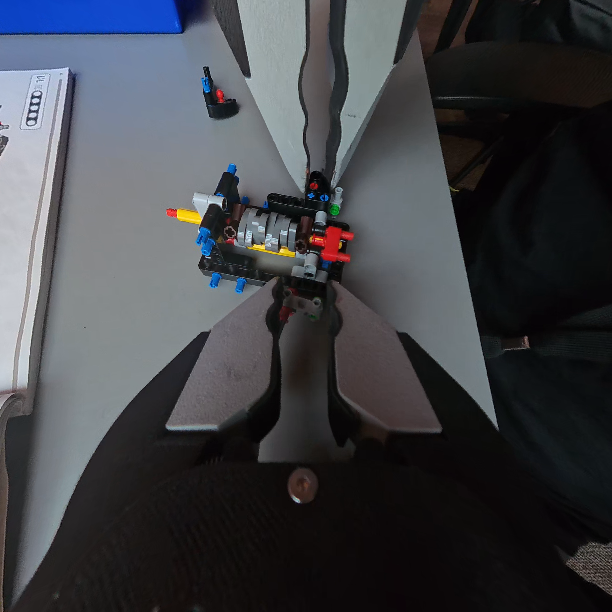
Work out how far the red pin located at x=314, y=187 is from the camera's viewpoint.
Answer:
Depth: 6.2 inches.
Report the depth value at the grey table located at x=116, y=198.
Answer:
The camera is 7.1 inches from the grey table located at x=116, y=198.
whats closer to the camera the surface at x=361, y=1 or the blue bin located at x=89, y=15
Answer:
Should be the surface at x=361, y=1.
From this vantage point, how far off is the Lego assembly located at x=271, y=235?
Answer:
The Lego assembly located at x=271, y=235 sits about 5.8 inches away.
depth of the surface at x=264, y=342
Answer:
Maybe 3.5 inches.
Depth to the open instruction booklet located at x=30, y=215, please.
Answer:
Estimated at 6.6 inches.
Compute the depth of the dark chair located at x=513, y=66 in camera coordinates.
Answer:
10.9 inches.
